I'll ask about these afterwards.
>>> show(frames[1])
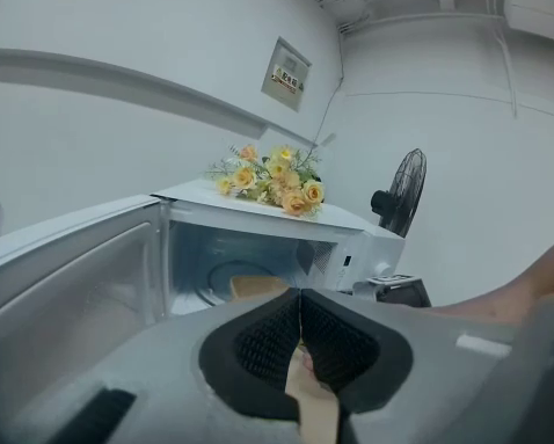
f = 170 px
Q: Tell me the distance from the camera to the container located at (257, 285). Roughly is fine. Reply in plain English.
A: The container located at (257, 285) lies at roughly 0.31 m from the camera.
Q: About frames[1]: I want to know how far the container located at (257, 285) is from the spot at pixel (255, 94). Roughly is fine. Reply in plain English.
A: The estimated distance from the spot at pixel (255, 94) to the container located at (257, 285) is 1.38 m.
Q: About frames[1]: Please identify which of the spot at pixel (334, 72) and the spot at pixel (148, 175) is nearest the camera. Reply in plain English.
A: In the comparison between the spot at pixel (334, 72) and the spot at pixel (148, 175), the closer to the camera is the spot at pixel (148, 175).
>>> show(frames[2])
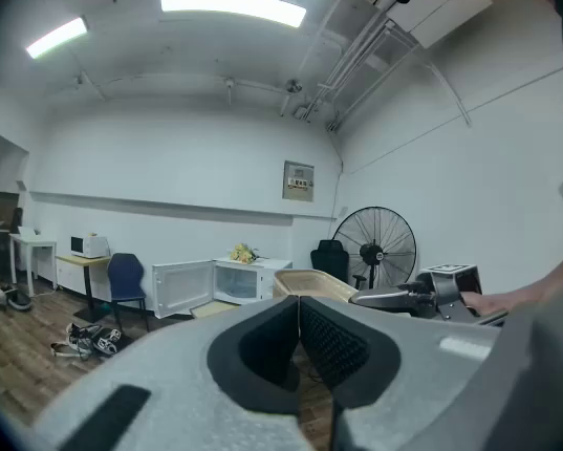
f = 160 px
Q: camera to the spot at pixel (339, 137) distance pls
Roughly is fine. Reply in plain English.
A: The camera's distance to the spot at pixel (339, 137) comes out to 2.39 m.
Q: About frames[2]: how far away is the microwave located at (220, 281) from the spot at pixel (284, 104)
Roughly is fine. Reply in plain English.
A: The direct distance between the spot at pixel (284, 104) and the microwave located at (220, 281) works out to 2.30 m.
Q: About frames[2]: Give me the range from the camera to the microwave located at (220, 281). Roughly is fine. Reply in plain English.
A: Relative to the camera, the microwave located at (220, 281) sits at a depth of 0.98 m.
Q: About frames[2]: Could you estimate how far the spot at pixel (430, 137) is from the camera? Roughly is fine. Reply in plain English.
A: Measured from the camera, the spot at pixel (430, 137) is 0.96 m away.
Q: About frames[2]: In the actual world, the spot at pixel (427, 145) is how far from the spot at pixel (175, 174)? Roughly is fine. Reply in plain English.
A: The spot at pixel (427, 145) and the spot at pixel (175, 174) sit about 2.77 m from each other.
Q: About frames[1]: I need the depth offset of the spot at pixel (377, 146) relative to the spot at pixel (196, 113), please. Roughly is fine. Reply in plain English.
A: Along the optical axis, the spot at pixel (377, 146) is offset behind the spot at pixel (196, 113) by 0.32 m.
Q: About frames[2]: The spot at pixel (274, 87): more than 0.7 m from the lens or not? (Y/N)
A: Y
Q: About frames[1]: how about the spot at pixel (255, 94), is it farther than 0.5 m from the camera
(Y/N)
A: Y
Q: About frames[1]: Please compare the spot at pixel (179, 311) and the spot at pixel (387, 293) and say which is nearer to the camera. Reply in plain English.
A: The spot at pixel (179, 311) and the spot at pixel (387, 293) differ in depth, and the closer of them is the spot at pixel (387, 293).
